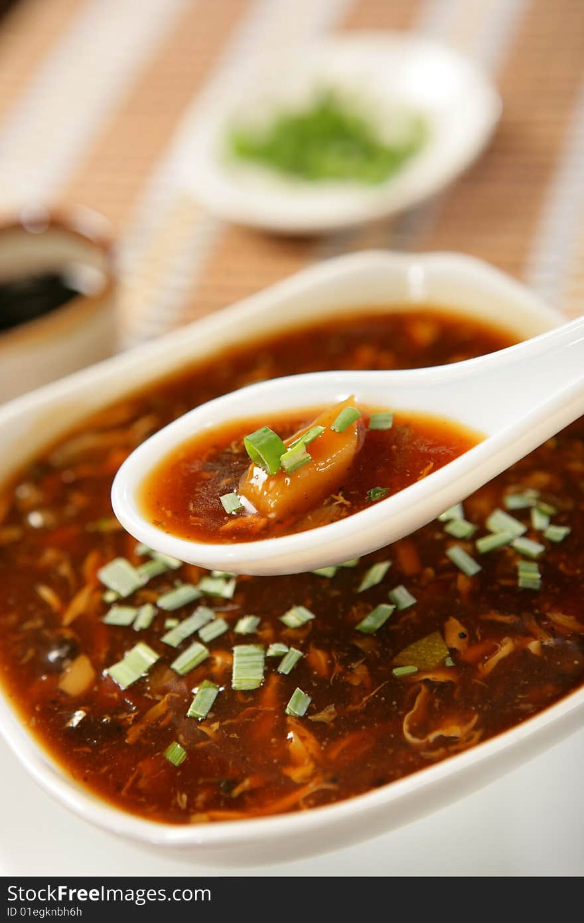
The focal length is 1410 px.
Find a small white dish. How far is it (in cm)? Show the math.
Position in the image: (381, 92)
Edge pixels: (182, 181), (492, 84)
Size in the image = √((492 − 182)² + (181 − 84)²) = 325 px
Actual size ≈ 9.6 cm
Depth = focal length × actual size ÷ size in the image = 1410 × 9.6 ÷ 325 = 41.6 cm
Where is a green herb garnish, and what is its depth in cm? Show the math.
Position in the image: (328, 142)
Edge pixels: (227, 141), (423, 142)
Size in the image = √((423 − 227)² + (142 − 141)²) = 196 px
Actual size ≈ 5.7 cm
Depth = focal length × actual size ÷ size in the image = 1410 × 5.7 ÷ 196 = 41.0 cm
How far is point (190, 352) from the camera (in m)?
0.341
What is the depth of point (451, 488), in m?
0.275
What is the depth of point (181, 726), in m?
0.284
